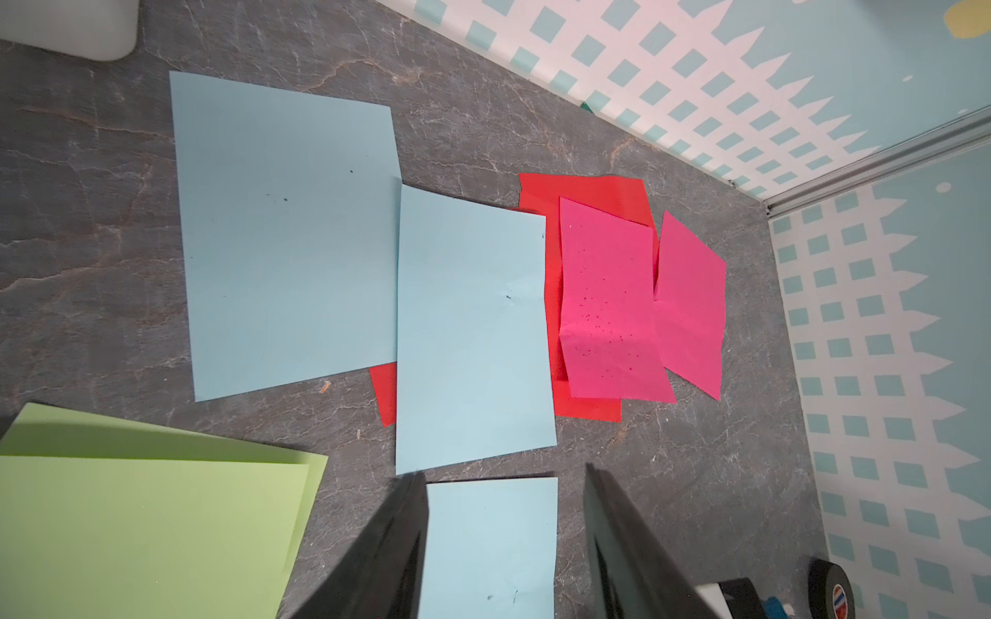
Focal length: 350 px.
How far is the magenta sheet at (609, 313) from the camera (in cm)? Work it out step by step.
True size ≈ 20.3 cm
Edges: (596, 209), (621, 398)
Size in the image = sqrt((621 - 596)^2 + (398 - 209)^2) = 191 px
Distance from the camera = focal length * true size / size in the image = 350 * 20.3 / 191 = 37.2 cm
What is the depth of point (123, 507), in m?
0.183
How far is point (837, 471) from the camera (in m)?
0.579
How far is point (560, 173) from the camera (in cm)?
40.1
